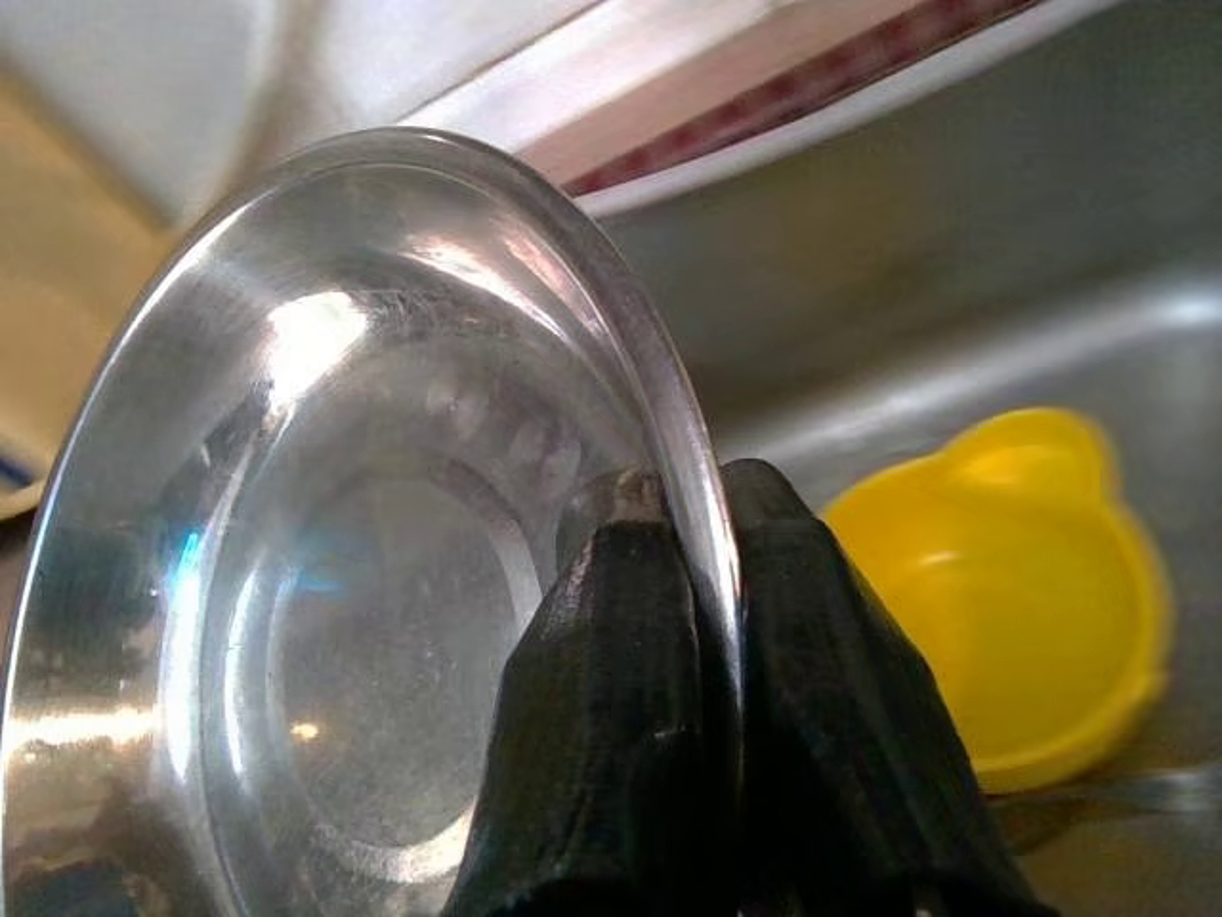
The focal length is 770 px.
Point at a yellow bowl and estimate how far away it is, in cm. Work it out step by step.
Position in the image: (999, 543)
Edges: (947, 447), (1120, 742)
Apparent size = √((1120 − 947)² + (742 − 447)²) = 342 px
Physical size ≈ 10.2 cm
Depth = focal length × physical size / apparent size = 770 × 10.2 / 342 = 23.0 cm
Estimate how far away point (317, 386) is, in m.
0.162
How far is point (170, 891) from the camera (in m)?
0.155
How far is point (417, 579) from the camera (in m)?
0.139
